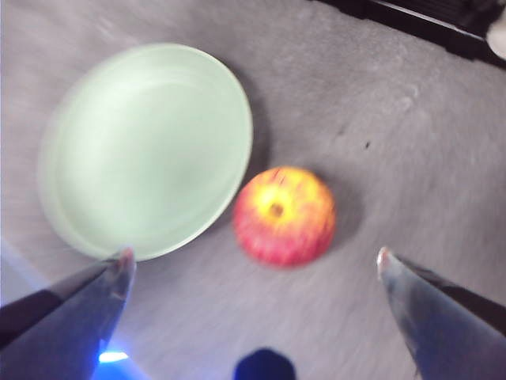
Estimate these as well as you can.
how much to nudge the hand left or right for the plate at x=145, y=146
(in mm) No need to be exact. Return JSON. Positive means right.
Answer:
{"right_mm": -109}
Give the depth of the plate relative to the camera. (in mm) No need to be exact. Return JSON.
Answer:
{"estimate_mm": 344}
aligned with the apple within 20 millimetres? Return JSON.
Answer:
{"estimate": false}
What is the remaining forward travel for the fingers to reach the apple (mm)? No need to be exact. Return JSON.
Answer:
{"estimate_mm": 95}
